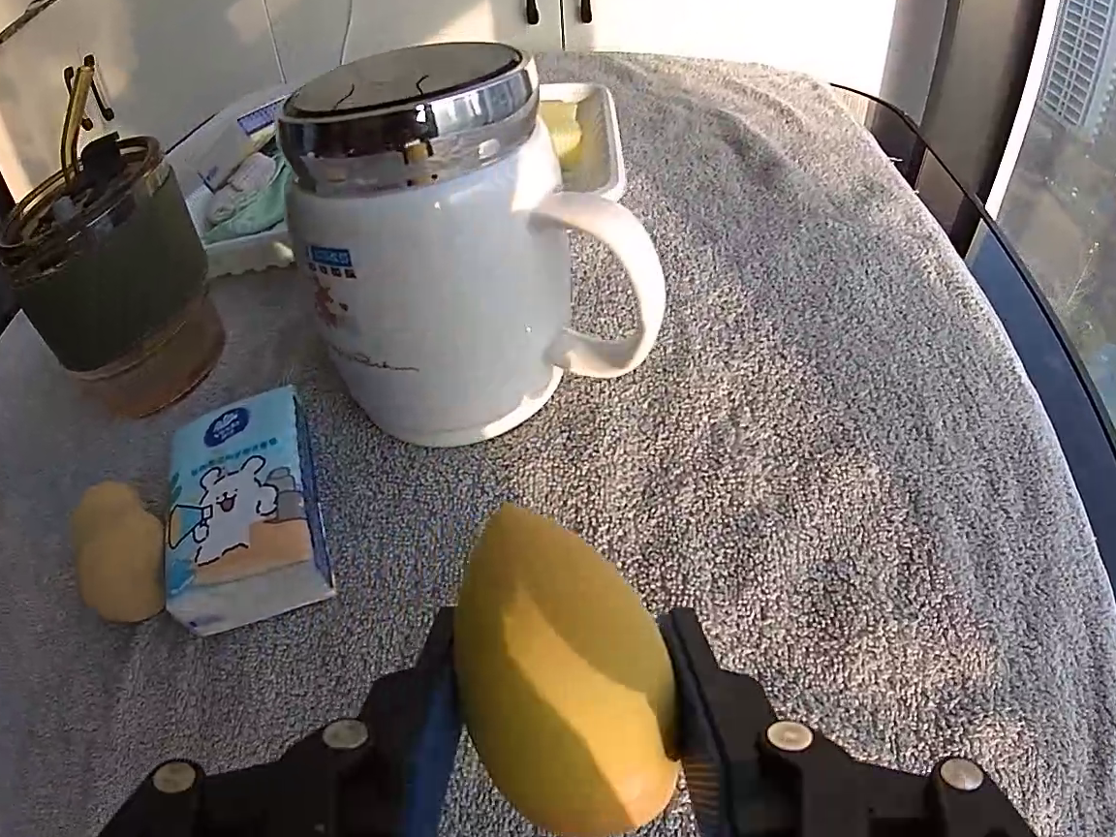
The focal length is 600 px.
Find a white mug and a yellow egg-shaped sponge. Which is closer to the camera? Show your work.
White mug: at (442, 289), depth ≈ 15.3 cm
Yellow egg-shaped sponge: at (565, 678), depth ≈ 8.8 cm
Depths: 8.8 < 15.3
Closer: yellow egg-shaped sponge
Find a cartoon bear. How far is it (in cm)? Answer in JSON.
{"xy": [236, 498], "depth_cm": 16.5}
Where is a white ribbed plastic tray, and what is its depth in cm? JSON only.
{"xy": [608, 179], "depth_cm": 25.9}
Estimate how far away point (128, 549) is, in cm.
15.1
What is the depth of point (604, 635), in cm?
9.2
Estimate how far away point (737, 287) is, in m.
0.255
